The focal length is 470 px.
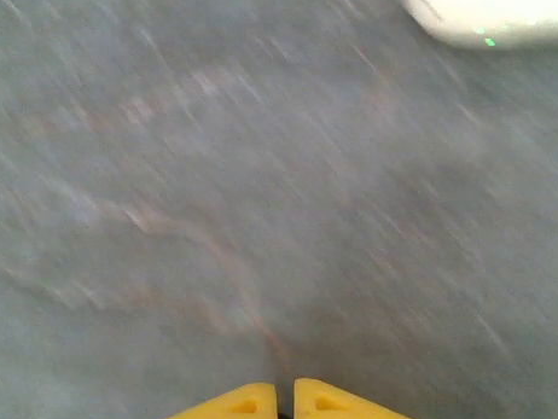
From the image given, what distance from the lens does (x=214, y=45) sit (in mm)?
107

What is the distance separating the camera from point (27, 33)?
12.0 cm

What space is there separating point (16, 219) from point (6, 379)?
42 mm

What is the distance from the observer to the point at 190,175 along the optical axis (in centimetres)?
10.8

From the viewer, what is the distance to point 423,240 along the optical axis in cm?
9.4

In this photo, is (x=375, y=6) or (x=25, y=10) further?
(x=25, y=10)

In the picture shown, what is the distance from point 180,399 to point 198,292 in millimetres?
25

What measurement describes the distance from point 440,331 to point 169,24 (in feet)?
0.294

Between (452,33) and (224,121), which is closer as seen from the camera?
(452,33)

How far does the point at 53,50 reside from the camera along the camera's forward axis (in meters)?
0.118

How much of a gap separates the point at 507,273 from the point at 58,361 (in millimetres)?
106

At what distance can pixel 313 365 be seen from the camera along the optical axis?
9.9 centimetres

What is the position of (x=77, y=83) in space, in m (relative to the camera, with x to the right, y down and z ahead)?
(-0.049, -0.030, 0.116)

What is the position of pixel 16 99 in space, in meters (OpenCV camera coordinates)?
(-0.067, -0.028, 0.121)

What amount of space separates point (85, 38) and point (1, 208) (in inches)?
1.89

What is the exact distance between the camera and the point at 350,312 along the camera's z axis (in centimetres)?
9.8

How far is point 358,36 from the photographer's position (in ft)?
0.323

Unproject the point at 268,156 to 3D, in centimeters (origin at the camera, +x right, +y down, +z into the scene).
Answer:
(-0.2, -1.1, 10.3)

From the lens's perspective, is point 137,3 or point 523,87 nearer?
point 523,87

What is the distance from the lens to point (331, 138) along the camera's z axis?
9.9cm
